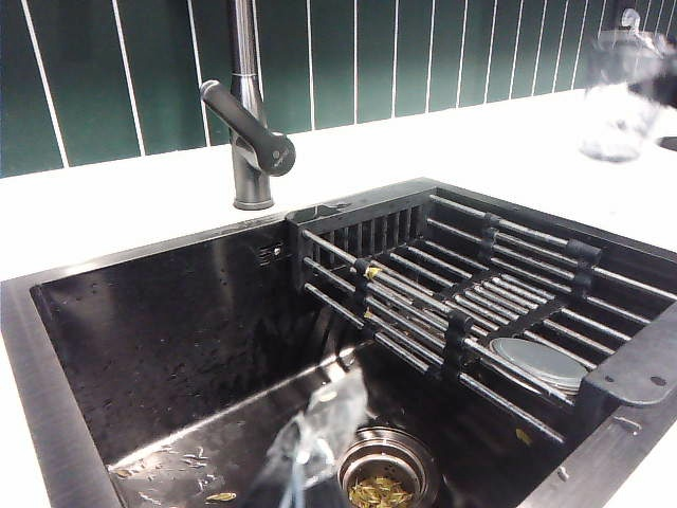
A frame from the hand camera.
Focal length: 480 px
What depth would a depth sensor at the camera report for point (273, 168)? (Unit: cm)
The range from the camera to point (273, 168) is 48.0 cm.
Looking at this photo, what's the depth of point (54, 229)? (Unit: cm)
The depth of point (54, 229) is 49.0 cm.
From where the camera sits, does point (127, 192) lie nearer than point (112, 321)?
no
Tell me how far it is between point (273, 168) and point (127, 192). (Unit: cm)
Straight-line distance, point (273, 168) to point (127, 192): 17.4 cm.
